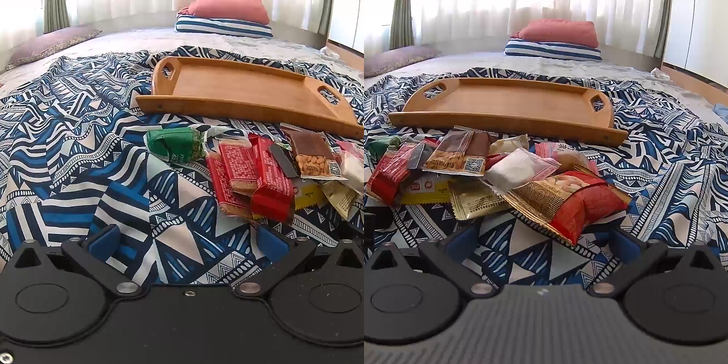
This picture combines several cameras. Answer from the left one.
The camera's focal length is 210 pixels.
Which has the lower depth value, the green packet @ (177, 143) or the red bars @ (247, 174)? Reply in plain English.
=> It looks like the red bars is nearer.
Estimate the real-world distance between the green packet @ (177, 143) and the red bars @ (247, 174). I need it in centimetres. Reply in plain English.
=> Just about 6.9 centimetres.
What's the straight distance from the patterned cloth @ (65, 157) over to the spot at pixel (231, 247)? I need it in centimetres. Reply in plain English.
=> Roughly 17.8 centimetres in a straight line.
What's the distance between the spot at pixel (89, 23) and the spot at pixel (285, 102)? I need it in centimetres. Reply in plain English.
=> Best guess: 175.6 centimetres.
distance camera the patterned cloth @ (65, 157)
I need it in centimetres. Reply in plain English.
=> The depth is 19.1 centimetres.
